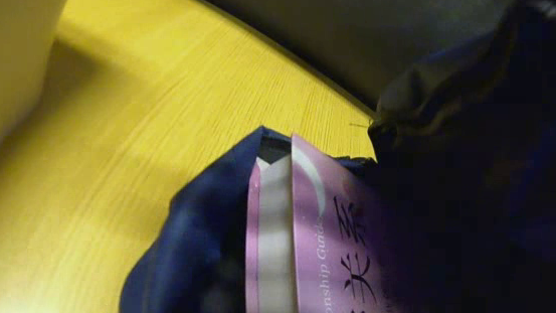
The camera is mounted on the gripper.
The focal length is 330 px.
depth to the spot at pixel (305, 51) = 38.5 centimeters
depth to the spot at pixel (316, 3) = 31.4 centimeters
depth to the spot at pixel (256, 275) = 11.1 centimeters
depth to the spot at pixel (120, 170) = 20.3 centimeters
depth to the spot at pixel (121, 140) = 21.5 centimeters
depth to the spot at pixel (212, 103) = 28.3 centimeters
